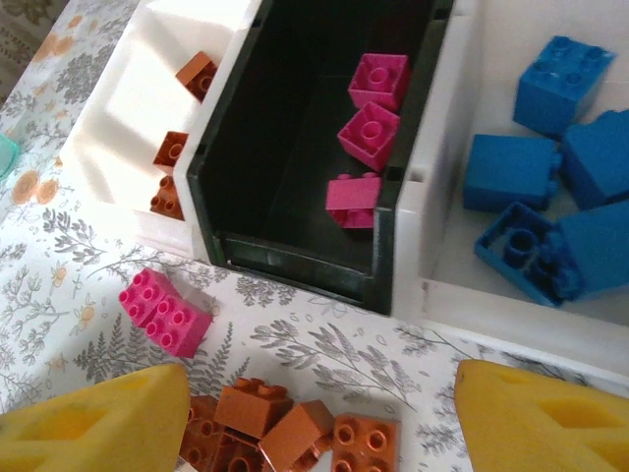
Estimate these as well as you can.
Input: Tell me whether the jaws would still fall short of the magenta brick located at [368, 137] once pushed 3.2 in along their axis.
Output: yes
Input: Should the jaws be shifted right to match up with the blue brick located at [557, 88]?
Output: yes
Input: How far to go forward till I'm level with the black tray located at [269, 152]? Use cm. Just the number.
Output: 19
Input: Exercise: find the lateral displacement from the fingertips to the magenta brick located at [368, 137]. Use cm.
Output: 3 to the right
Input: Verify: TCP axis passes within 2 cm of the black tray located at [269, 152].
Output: no
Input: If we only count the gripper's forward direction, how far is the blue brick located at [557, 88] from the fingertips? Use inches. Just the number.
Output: 5
